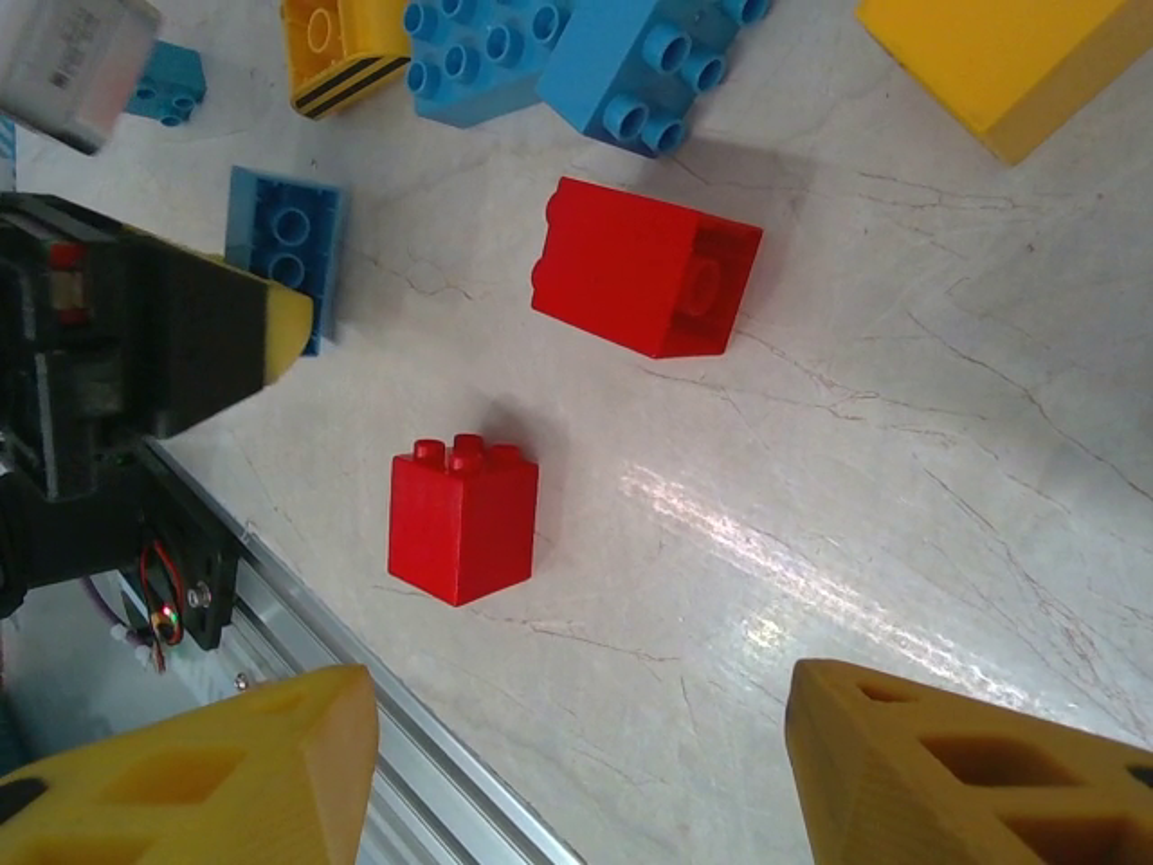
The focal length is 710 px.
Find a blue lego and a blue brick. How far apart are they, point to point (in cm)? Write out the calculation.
Blue lego: pixel (170, 91), depth ≈ 31.4 cm
Blue brick: pixel (285, 224), depth ≈ 24.9 cm
Difference across the image ≈ 11.2 cm
Depth difference = 31.4 − 24.9 = 6.5 cm
Total distance = √(difference across the image² + depth difference²) = √(11.2² + 6.5²) = 12.9 cm
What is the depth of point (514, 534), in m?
0.217
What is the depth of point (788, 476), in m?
0.169
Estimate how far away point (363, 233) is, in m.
0.262
